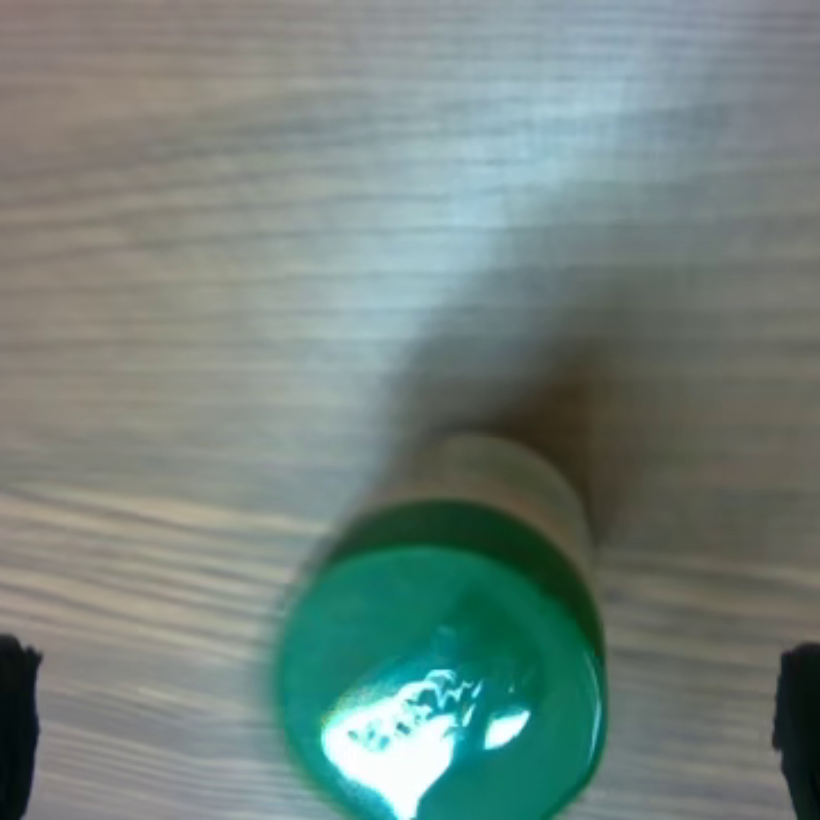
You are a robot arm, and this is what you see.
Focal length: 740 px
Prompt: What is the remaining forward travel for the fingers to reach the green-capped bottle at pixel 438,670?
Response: approx. 0.8 in

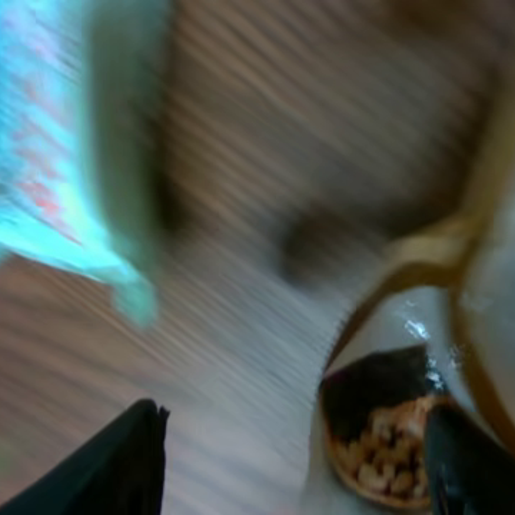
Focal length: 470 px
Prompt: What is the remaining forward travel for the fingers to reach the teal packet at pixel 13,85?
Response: approx. 1.1 in

